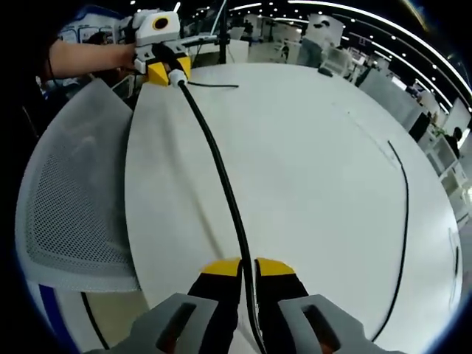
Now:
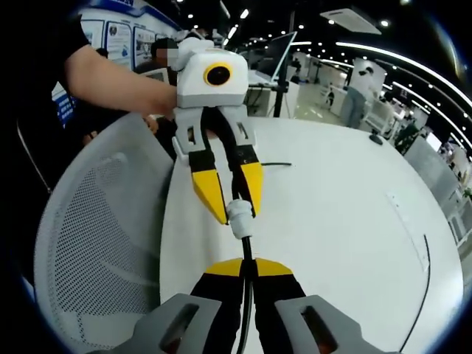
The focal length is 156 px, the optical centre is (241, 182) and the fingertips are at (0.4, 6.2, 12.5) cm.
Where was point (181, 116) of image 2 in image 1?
[139, 50]
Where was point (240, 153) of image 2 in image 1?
[174, 57]
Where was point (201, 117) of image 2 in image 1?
[152, 48]
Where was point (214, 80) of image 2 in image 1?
[159, 26]
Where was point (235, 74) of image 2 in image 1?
[171, 21]
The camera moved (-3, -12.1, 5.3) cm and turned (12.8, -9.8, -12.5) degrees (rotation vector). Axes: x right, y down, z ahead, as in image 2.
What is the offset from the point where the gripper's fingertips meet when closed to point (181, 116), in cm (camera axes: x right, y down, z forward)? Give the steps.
Same point in image 1: (139, 50)
Lens distortion: too large to triangulate
Depth by eye ≈ 15.0 cm
Right of the camera ≈ -6.6 cm
Down from the camera ≈ -7.3 cm
Offset = (right, down, depth) − fingertips = (-6.6, -7.3, 15.0) − (0.4, 6.2, 12.5) = (-7.0, -13.5, 2.5) cm
Would the fingertips close on that exact spot? no
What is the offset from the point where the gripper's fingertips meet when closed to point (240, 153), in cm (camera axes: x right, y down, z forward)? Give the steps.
Same point in image 1: (174, 57)
Lens distortion: too large to triangulate
Depth by eye ≈ 14.8 cm
Right of the camera ≈ -0.2 cm
Down from the camera ≈ -2.9 cm
Offset = (right, down, depth) − fingertips = (-0.2, -2.9, 14.8) − (0.4, 6.2, 12.5) = (-0.6, -9.1, 2.3) cm
Would the fingertips close on that exact spot? no
